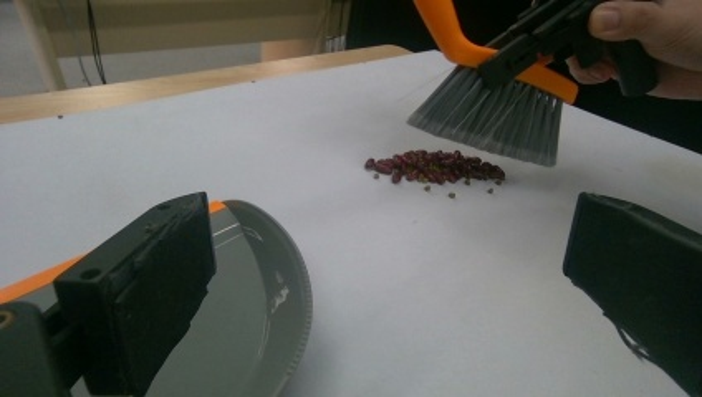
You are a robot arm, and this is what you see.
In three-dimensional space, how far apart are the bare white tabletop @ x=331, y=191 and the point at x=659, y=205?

32.9 centimeters

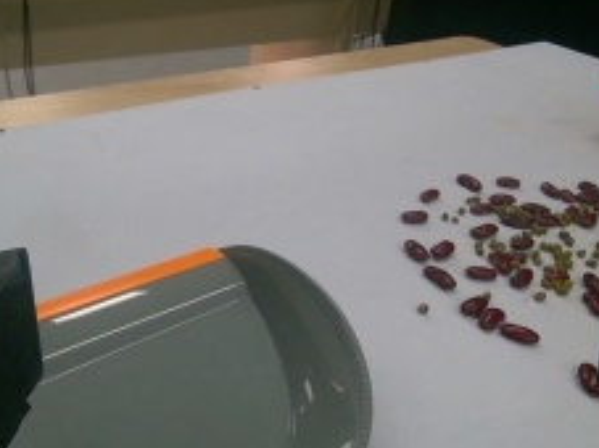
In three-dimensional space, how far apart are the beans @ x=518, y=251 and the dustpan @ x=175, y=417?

20.1 centimeters

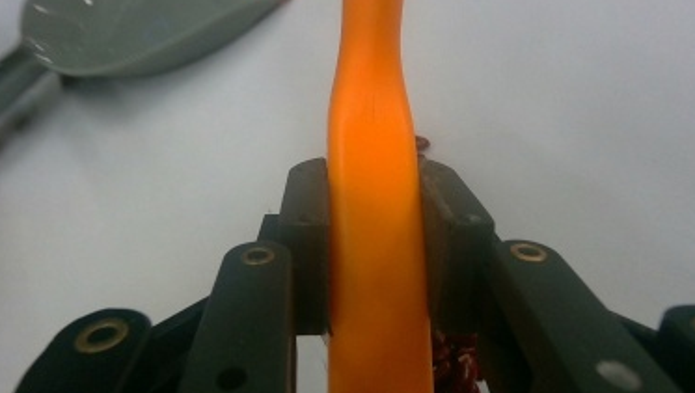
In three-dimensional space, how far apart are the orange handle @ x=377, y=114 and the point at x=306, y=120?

14.1 centimeters

